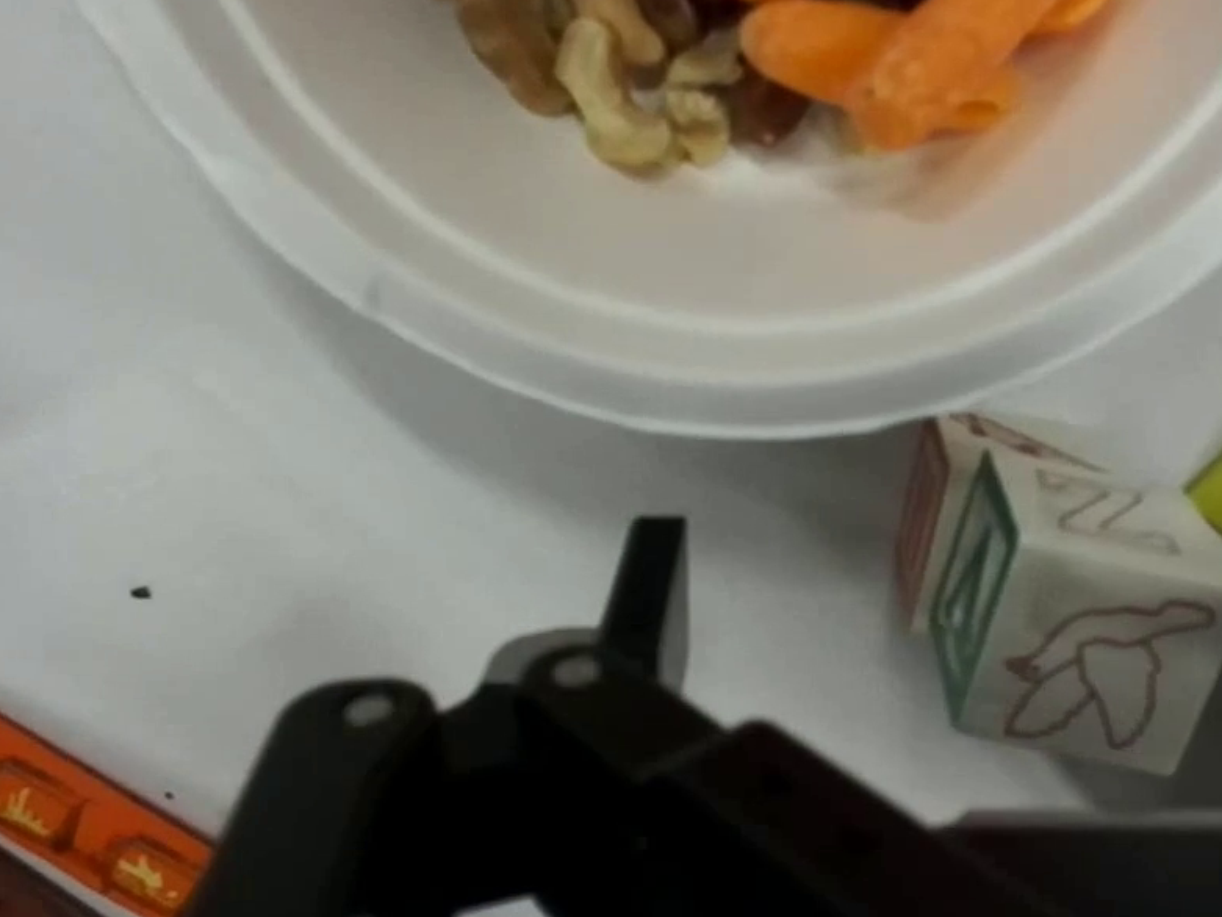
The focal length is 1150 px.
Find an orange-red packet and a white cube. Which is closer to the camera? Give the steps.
Orange-red packet: at (17, 797), depth ≈ 21.8 cm
White cube: at (1097, 639), depth ≈ 14.2 cm
Depths: 14.2 < 21.8
Closer to the camera: white cube
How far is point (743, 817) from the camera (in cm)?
8.7
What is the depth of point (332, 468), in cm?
20.1
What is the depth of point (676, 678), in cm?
14.3
